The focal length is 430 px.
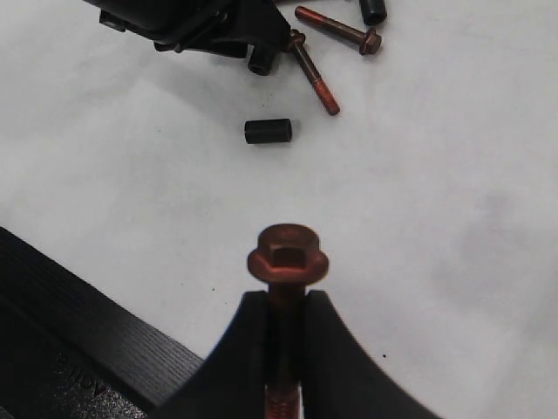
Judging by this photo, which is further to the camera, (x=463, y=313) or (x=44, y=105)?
(x=44, y=105)

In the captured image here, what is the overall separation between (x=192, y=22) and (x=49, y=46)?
0.233 m

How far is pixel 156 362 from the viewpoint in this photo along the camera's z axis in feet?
1.051

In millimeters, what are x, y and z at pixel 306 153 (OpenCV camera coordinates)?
(18, -29, 328)

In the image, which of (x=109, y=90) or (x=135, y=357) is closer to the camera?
(x=135, y=357)

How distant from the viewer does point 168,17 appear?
22.8 cm

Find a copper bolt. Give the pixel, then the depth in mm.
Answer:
(288, 253), 95 mm

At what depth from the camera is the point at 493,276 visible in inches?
11.25

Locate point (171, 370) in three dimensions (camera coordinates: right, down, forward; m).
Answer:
(-0.083, 0.133, 0.317)

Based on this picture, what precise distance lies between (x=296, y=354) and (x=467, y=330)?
221 millimetres

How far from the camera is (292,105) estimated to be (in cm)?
33.8

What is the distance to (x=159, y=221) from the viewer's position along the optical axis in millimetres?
343

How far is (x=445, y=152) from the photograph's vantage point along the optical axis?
1.005 ft

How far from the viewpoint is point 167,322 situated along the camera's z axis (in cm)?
32.7

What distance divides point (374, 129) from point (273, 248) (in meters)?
0.244

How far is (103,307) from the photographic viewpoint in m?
0.337

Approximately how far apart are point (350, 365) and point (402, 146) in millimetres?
255
